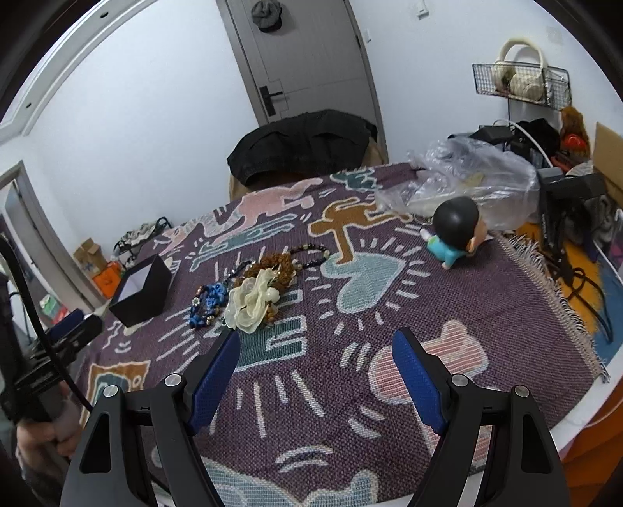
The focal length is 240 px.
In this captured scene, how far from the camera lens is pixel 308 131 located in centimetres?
68.7

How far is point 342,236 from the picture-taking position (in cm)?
38.0

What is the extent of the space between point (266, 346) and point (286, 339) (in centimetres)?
2.6

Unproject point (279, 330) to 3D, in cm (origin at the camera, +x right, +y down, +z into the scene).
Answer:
(-4.2, 7.3, 27.4)

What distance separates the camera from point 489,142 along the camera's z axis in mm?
281

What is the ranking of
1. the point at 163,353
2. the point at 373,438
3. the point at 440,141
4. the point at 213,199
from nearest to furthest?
the point at 373,438, the point at 163,353, the point at 440,141, the point at 213,199

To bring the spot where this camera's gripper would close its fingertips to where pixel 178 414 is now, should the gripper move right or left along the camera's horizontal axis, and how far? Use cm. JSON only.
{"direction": "left", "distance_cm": 4.5}

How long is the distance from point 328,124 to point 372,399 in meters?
0.756

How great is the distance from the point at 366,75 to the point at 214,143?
1.232 meters

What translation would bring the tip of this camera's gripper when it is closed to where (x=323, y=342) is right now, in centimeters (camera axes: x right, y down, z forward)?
(0.8, 4.2, 11.6)

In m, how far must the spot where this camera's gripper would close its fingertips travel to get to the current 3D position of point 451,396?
0.079

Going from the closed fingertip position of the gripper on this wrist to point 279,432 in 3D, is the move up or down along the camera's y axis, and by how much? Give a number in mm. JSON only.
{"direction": "down", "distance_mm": 114}

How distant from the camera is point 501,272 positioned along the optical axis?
0.237m

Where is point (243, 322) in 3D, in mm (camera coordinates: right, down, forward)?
(-88, 65, 278)

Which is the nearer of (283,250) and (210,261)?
(283,250)

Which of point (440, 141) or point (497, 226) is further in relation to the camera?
point (440, 141)

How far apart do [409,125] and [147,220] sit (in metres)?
2.200

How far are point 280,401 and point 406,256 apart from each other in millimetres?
238

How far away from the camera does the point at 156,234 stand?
166.8 centimetres

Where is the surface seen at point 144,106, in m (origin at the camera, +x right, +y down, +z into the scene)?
(-1.298, -1.229, 1.147)

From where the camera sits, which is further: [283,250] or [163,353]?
[283,250]

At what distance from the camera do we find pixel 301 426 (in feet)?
0.599

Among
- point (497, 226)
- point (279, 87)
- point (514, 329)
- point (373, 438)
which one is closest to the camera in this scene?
point (373, 438)

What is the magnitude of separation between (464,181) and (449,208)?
11.3 cm

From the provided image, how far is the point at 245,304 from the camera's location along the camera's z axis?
0.282 meters

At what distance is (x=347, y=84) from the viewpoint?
1338mm

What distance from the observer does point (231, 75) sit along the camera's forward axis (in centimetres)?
118.8
